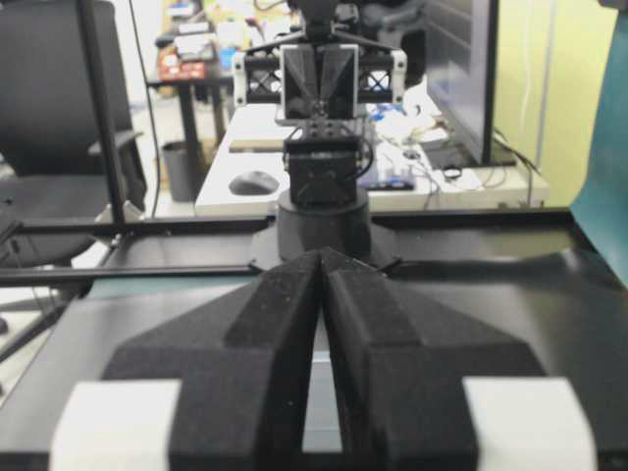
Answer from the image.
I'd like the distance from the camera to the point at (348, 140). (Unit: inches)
25.1 inches
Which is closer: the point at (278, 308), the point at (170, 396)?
the point at (170, 396)
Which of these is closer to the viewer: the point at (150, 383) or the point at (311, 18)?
the point at (150, 383)
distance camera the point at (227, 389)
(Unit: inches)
3.1 inches
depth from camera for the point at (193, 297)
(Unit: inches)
27.0 inches
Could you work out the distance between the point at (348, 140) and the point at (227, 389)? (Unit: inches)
22.6 inches
